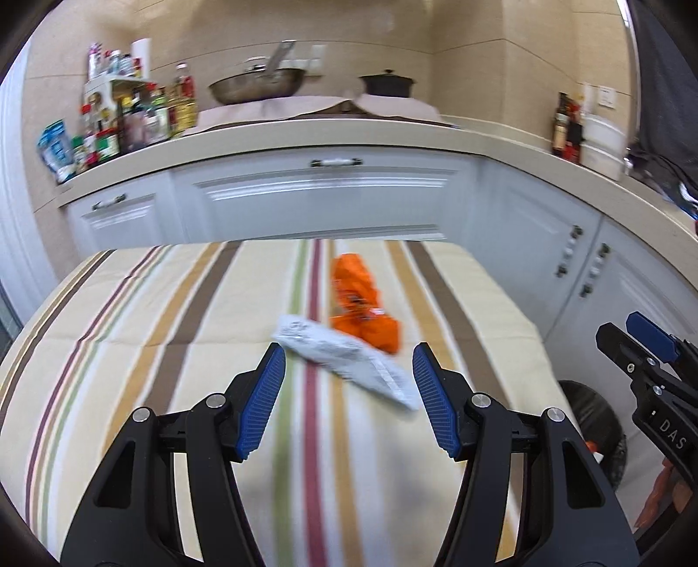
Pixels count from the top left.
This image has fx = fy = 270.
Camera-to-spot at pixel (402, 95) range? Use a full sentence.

From the viewpoint of this photo, the spot at pixel (402, 95) is 28.3 in away.

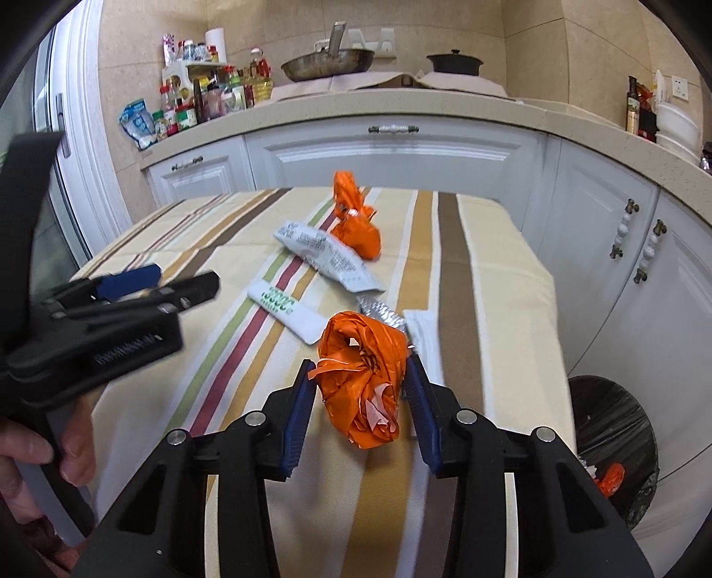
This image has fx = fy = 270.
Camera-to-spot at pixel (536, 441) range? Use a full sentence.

From the viewpoint of this photo, the spot at pixel (536, 441) is 2.4 in away.

